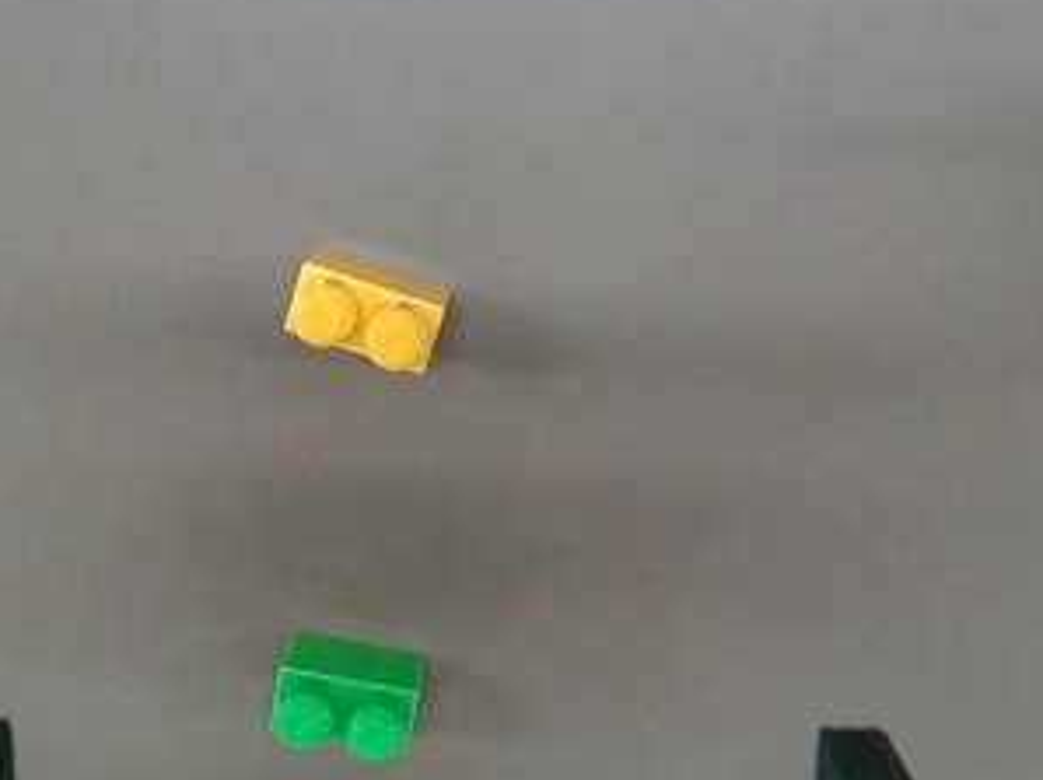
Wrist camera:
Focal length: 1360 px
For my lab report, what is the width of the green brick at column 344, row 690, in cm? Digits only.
4.3
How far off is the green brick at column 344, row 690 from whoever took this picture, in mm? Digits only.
596
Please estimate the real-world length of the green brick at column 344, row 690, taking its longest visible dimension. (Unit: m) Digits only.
0.061
